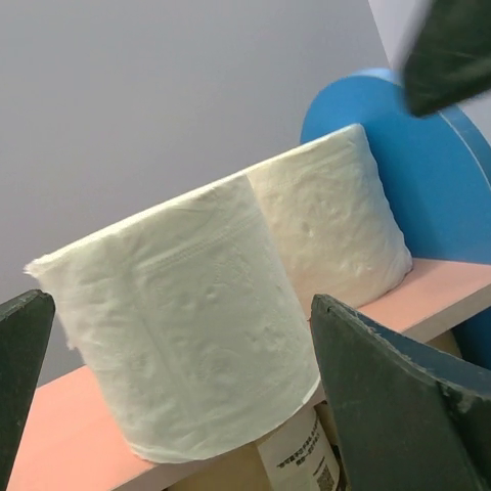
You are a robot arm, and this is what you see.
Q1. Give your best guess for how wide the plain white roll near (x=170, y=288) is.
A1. Roughly 9.4cm.

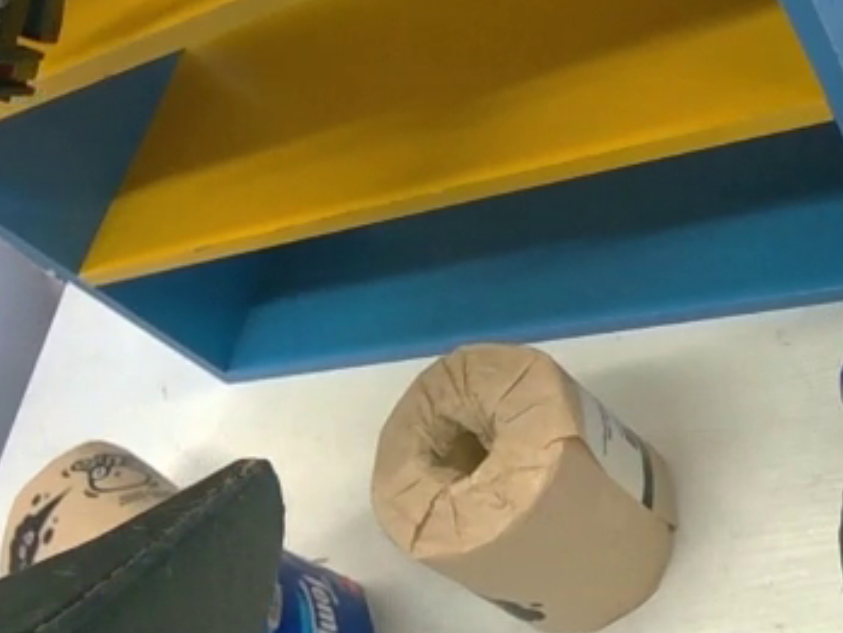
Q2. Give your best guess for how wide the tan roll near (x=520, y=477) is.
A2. Roughly 9.9cm.

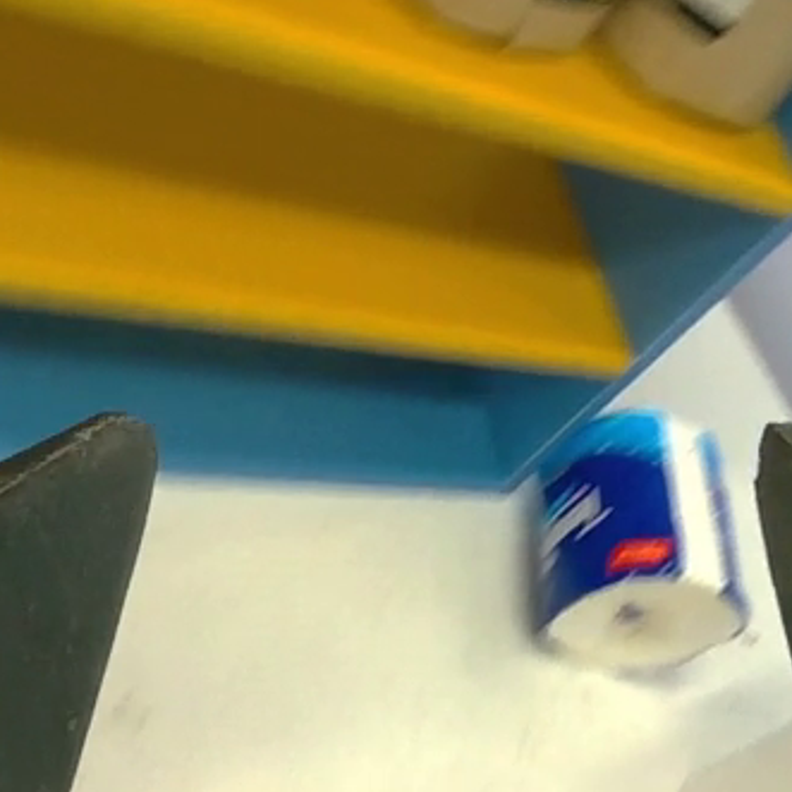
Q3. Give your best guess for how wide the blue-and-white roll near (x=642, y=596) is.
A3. Roughly 10.4cm.

